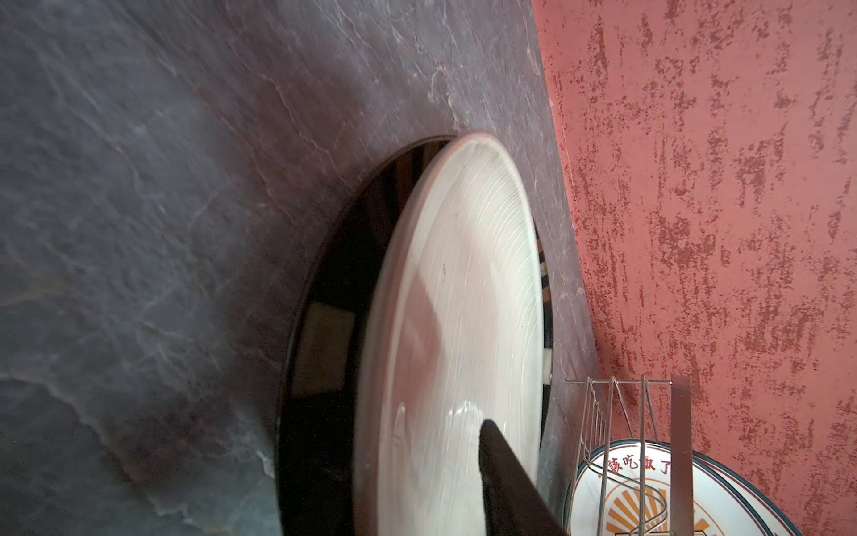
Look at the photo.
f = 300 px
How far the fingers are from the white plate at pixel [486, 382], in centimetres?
8.9 cm
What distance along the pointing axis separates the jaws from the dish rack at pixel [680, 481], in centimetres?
7.7 cm
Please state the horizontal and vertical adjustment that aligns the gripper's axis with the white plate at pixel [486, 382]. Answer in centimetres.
Right by 3.7 cm / down by 4.6 cm
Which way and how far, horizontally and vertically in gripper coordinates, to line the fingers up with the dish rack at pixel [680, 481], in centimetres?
Right by 20.3 cm / down by 16.1 cm
